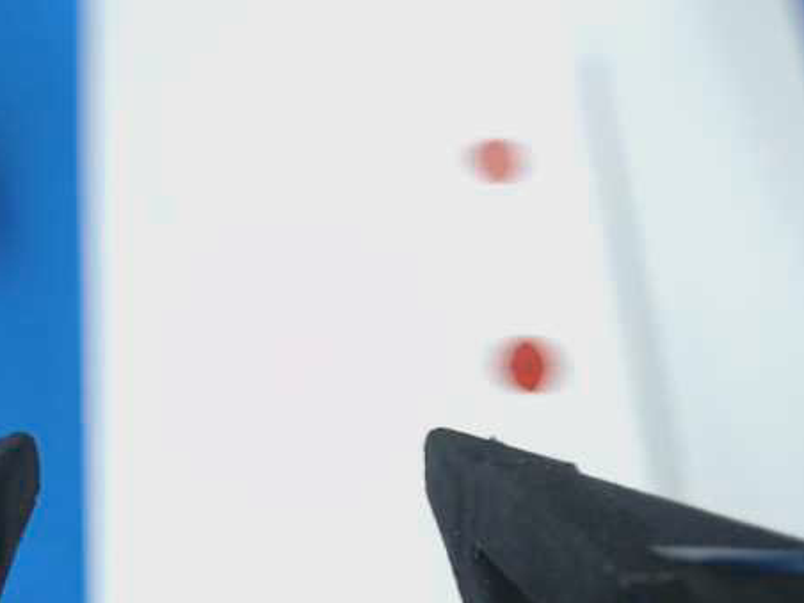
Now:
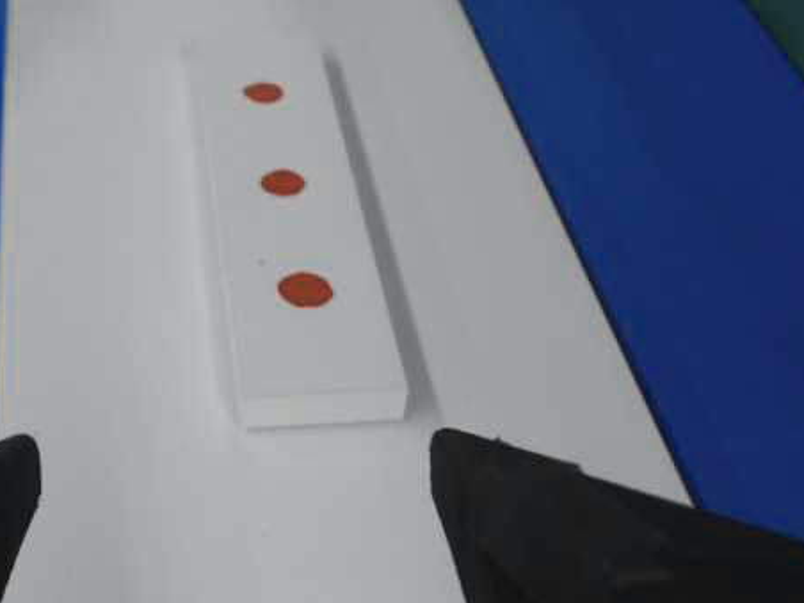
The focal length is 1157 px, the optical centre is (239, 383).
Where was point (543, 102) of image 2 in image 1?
out of view
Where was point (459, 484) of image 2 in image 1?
on the gripper
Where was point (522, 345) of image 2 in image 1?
out of view
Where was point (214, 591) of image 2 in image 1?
out of view
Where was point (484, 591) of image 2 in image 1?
on the gripper
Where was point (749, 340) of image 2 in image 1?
out of view
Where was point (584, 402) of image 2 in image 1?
out of view
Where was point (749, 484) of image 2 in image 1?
out of view
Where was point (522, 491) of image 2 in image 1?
on the gripper
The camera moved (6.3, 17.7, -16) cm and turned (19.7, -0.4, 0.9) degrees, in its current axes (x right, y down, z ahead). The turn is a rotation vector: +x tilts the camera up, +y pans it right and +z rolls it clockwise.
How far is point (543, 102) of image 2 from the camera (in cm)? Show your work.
Same point in image 1: out of view, so can't triangulate
Estimated depth ≈ 48.2 cm
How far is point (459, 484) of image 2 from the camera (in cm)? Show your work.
Same point in image 1: it moves with the camera, so can't triangulate
Estimated depth ≈ 14.6 cm
